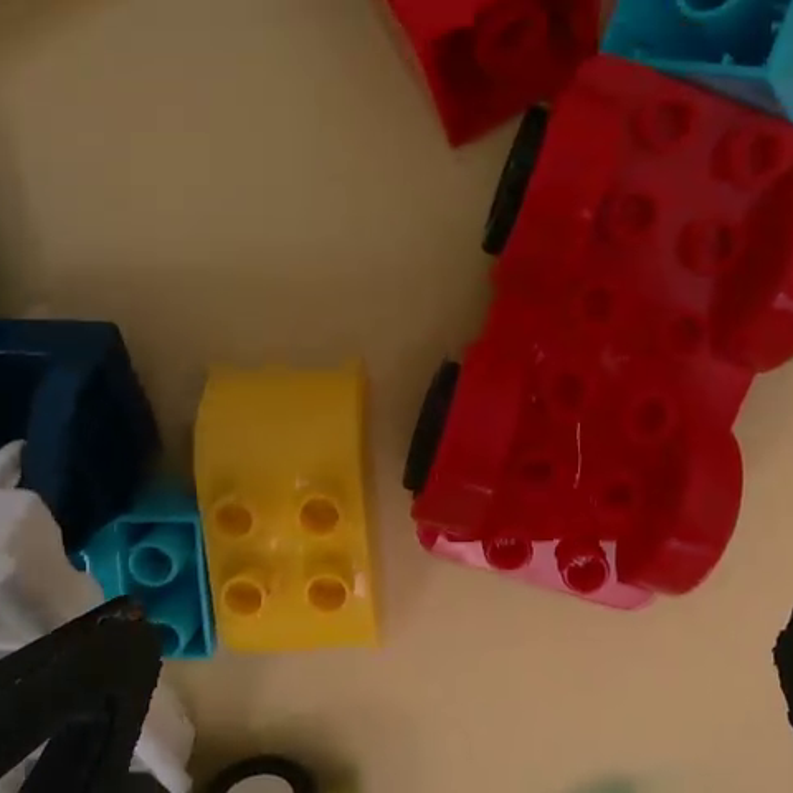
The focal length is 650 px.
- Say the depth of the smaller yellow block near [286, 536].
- Around 12.4 centimetres
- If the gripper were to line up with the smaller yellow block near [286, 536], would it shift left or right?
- Left
